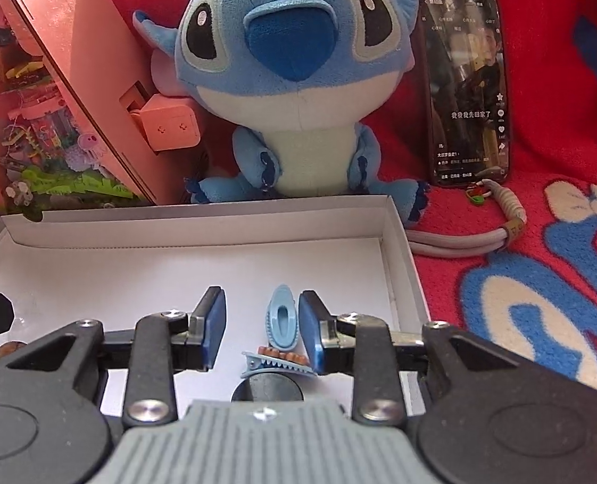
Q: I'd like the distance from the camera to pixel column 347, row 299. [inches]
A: 8.6 in
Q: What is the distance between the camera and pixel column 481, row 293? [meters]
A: 0.214 m
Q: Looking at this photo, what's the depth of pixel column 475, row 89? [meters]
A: 0.275 m
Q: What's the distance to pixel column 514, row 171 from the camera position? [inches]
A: 11.9 in
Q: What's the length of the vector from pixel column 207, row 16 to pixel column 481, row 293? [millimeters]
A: 219 mm
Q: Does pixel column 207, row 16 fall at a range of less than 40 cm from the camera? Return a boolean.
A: true
